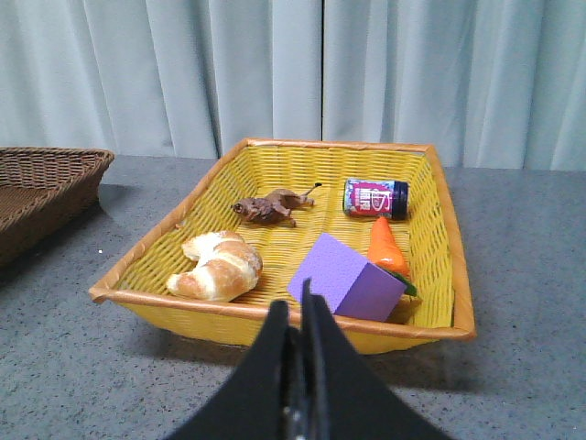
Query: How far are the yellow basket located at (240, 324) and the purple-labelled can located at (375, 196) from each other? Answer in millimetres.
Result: 274mm
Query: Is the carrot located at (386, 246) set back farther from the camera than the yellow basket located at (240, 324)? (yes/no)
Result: yes
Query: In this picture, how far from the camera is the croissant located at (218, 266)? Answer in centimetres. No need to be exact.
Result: 41cm
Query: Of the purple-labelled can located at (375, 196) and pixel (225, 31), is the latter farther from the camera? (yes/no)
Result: yes
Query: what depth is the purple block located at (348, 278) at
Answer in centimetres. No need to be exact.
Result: 34cm
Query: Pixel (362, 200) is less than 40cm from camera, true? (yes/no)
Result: no
